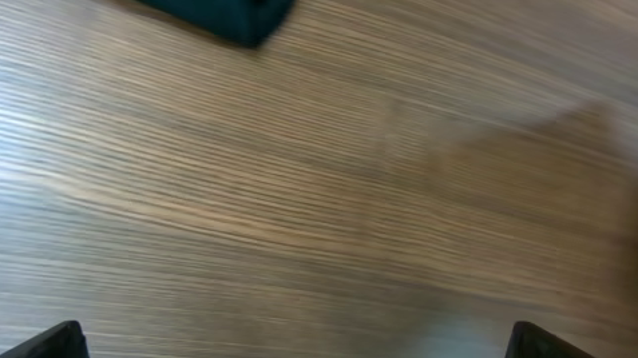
Please compare pixel [286, 185] and pixel [623, 63] and say which is nearer to the camera.
Pixel [286, 185].
Please compare pixel [42, 160] and pixel [389, 2] and say which is nearer to the camera.
Pixel [42, 160].
Please compare pixel [575, 262] and pixel [131, 138] and say which is nearer to the camera.
Pixel [131, 138].
